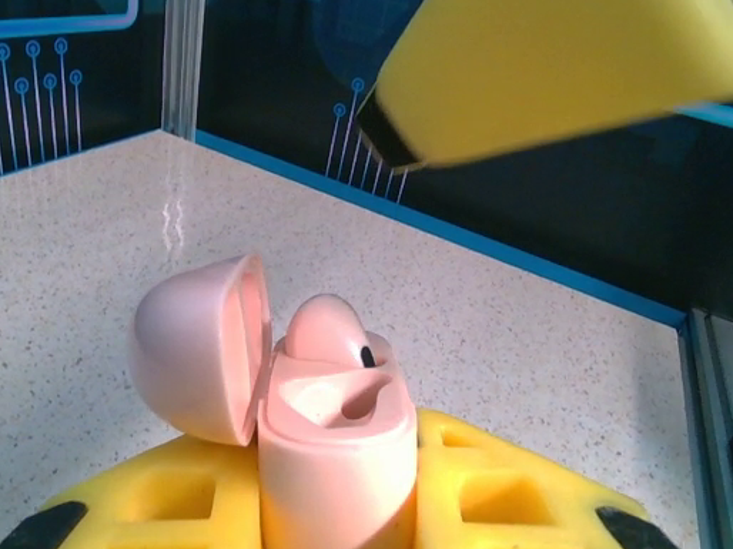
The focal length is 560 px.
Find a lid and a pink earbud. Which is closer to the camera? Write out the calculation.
Lid: at (203, 324), depth: about 6.3 cm
Pink earbud: at (325, 331), depth: about 8.7 cm
Compare the depths: 6.3 < 8.7
Answer: lid
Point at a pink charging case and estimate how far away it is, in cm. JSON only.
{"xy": [348, 474], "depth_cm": 6.1}
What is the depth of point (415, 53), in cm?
7.3
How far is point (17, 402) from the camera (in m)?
0.355
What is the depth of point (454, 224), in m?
0.723
